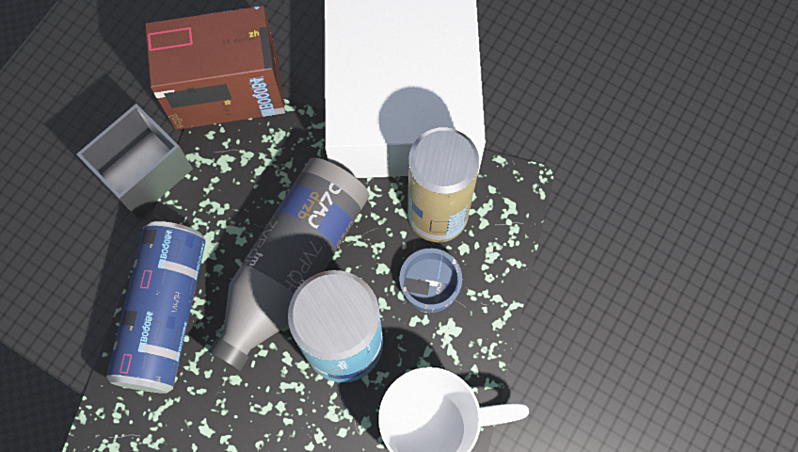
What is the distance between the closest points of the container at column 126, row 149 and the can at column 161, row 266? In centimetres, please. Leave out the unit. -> 2.5
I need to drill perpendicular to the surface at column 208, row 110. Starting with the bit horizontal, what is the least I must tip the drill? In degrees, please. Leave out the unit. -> 0
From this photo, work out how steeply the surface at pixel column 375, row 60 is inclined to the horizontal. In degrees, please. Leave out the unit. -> 0
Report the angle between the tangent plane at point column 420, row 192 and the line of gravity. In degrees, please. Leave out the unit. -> 0
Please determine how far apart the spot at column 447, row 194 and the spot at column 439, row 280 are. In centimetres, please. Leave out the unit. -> 12.7
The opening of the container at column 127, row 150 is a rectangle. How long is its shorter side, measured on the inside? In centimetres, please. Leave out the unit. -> 5.1
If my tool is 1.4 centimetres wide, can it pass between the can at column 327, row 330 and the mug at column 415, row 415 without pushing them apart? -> yep
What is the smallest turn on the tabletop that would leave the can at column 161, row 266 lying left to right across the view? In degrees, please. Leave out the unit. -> 82
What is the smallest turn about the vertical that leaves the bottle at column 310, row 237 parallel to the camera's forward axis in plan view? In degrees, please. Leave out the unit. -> 31
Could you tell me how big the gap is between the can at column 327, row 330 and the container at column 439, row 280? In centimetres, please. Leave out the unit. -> 3.0
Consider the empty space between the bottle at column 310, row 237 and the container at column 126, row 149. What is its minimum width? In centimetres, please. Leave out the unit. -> 9.7
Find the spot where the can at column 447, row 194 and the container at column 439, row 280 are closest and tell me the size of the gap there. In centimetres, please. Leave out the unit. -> 1.1
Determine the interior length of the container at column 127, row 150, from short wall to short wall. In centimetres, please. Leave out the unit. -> 6.1
